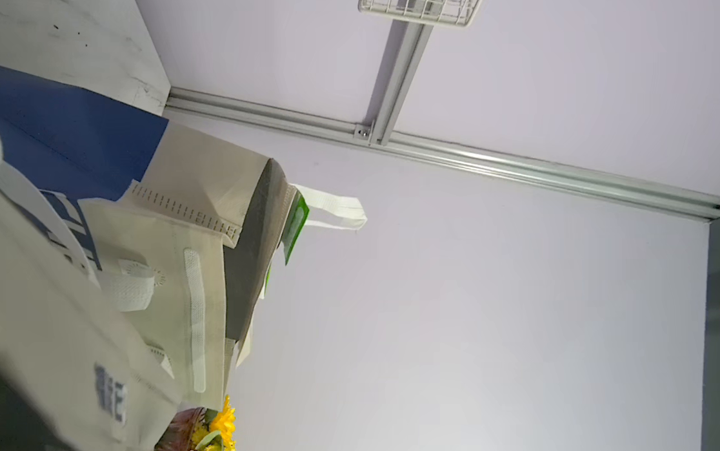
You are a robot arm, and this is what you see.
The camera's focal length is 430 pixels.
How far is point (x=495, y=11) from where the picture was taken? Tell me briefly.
58.2 centimetres.
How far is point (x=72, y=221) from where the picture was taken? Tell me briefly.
22.5 centimetres.
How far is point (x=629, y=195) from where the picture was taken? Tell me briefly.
85.6 centimetres.
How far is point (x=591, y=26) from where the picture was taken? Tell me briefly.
59.2 centimetres.
